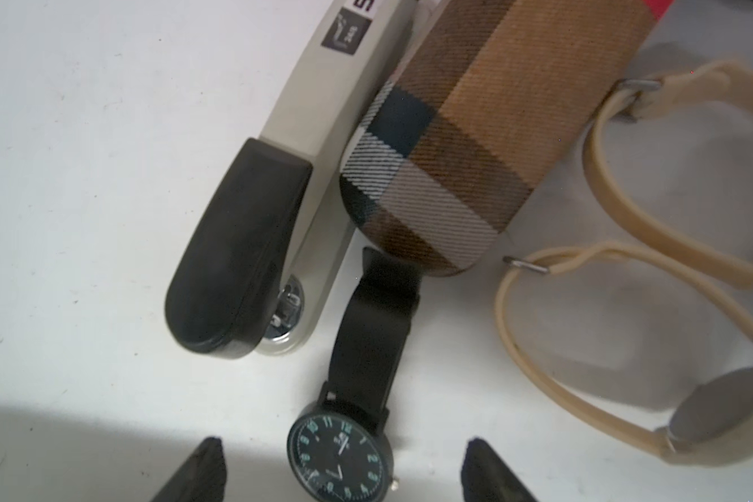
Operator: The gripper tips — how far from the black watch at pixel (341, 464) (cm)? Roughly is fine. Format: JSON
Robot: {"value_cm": 5}
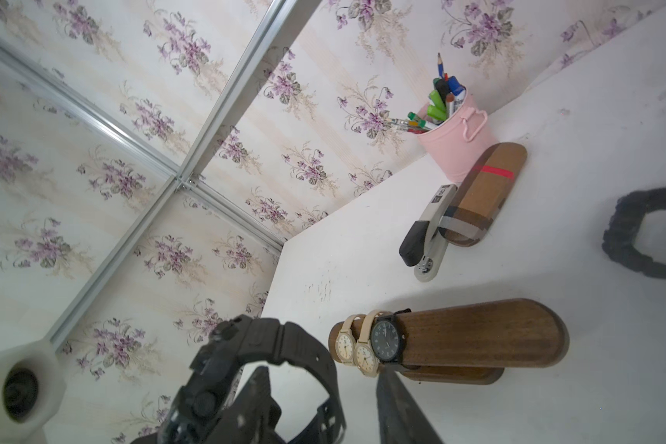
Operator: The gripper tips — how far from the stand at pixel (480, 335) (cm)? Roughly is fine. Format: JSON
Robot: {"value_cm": 20}
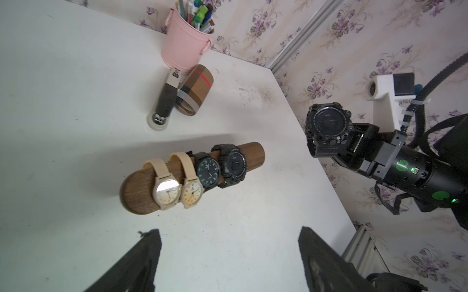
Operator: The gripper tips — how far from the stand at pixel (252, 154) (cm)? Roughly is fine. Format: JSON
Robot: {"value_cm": 23}
